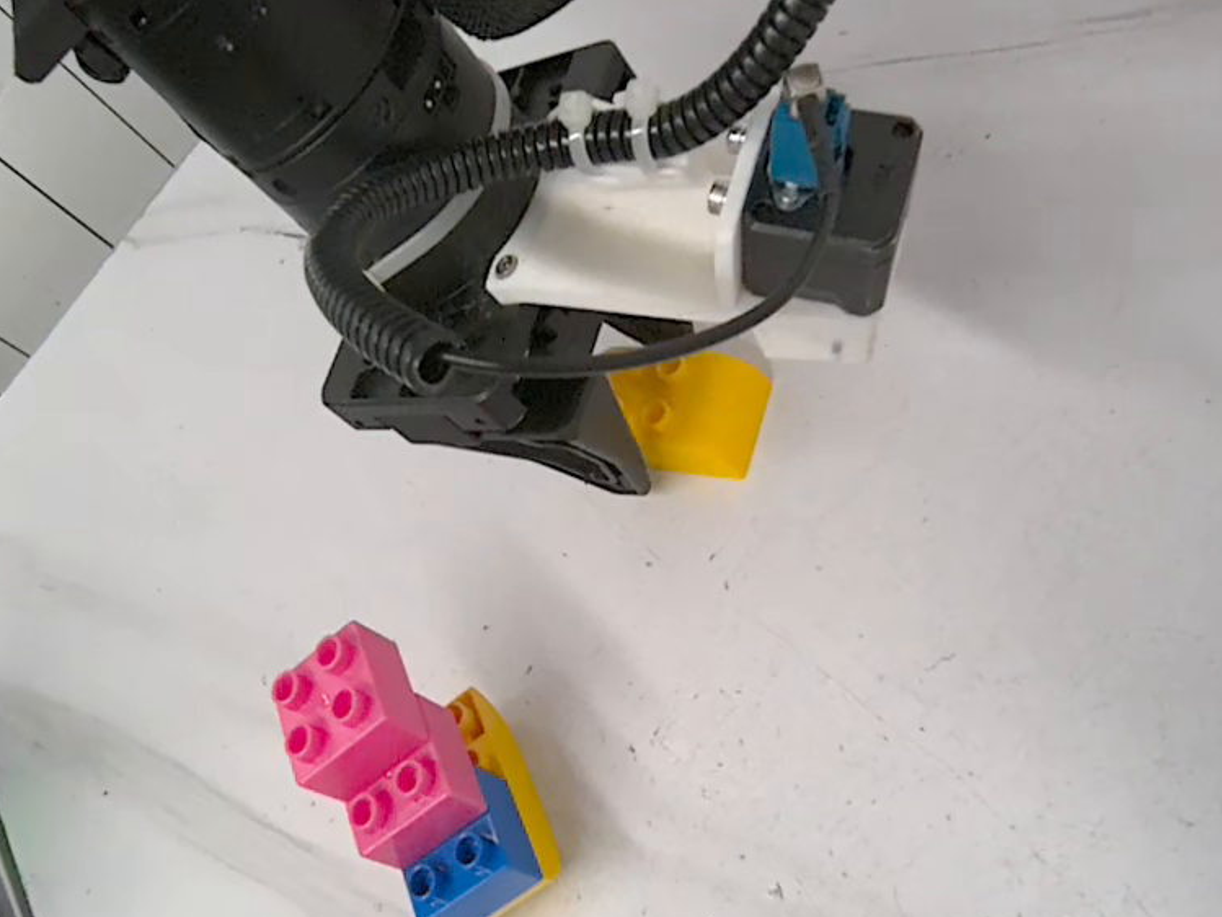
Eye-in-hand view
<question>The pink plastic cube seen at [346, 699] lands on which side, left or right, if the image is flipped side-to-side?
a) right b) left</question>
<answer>a)</answer>
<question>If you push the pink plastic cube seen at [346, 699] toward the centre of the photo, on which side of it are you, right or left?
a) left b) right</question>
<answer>a)</answer>
